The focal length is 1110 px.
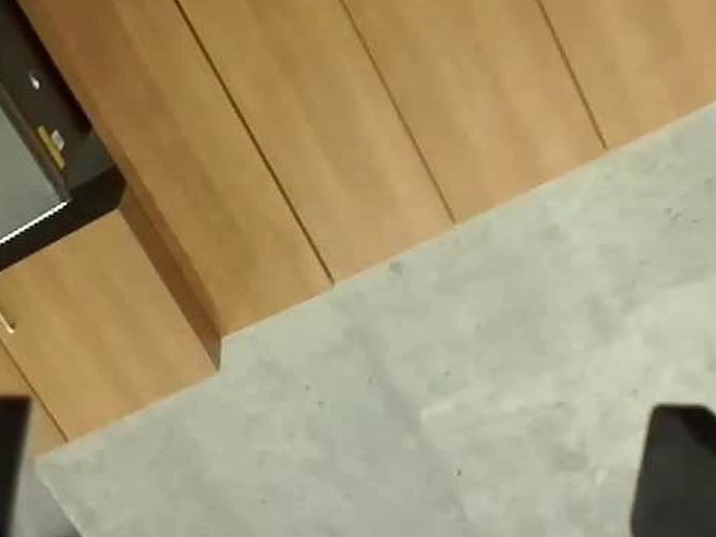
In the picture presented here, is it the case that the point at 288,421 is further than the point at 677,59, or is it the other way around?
the point at 288,421

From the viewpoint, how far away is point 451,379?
11.479ft

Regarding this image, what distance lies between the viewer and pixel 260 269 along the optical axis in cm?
277.1

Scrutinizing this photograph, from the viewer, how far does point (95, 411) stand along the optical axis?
2792mm

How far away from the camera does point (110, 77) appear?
2.58 meters

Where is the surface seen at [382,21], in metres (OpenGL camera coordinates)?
(0.045, 0.549, -2.552)

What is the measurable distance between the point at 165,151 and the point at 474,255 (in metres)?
1.08

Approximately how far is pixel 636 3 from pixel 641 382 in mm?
1360

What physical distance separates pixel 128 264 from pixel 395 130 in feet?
2.30

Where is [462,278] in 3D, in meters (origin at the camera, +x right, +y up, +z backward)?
(0.292, -0.031, -3.372)

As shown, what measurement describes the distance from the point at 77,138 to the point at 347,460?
4.959 feet

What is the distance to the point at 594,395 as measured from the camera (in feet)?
11.64

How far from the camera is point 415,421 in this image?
11.647ft

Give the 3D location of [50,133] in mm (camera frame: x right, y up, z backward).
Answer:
(-698, 312, -2461)

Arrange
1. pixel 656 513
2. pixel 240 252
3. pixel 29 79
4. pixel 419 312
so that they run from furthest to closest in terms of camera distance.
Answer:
pixel 419 312 → pixel 240 252 → pixel 29 79 → pixel 656 513

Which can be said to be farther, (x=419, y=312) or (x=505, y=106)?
(x=419, y=312)

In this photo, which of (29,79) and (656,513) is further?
(29,79)

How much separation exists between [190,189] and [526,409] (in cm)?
140.3

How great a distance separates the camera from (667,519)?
0.16 m

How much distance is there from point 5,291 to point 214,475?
1.24 metres

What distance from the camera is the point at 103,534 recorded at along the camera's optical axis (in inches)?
148.10

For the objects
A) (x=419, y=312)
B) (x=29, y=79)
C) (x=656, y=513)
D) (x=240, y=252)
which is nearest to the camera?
(x=656, y=513)

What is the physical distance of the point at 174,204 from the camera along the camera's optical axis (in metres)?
2.70
